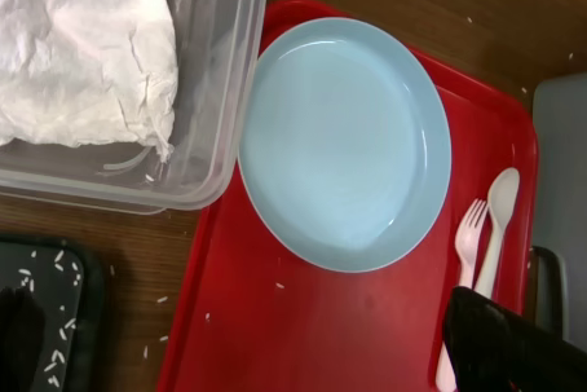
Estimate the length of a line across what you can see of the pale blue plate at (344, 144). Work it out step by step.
Real size ≈ 18.3 cm
Edge pixels: (324, 267), (370, 26)
Apparent size = √((370 - 324)² + (267 - 26)²) = 245 px
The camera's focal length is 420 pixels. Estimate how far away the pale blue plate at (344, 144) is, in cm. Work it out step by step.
Distance from the camera = focal length × real size / apparent size = 420 × 18.3 / 245 = 31.4 cm
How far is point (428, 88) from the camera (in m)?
0.34
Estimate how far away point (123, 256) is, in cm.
26.0
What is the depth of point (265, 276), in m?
0.29
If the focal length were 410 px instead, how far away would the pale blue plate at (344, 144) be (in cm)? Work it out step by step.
Distance from the camera = focal length × real size / apparent size = 410 × 18.3 / 245 = 30.6 cm
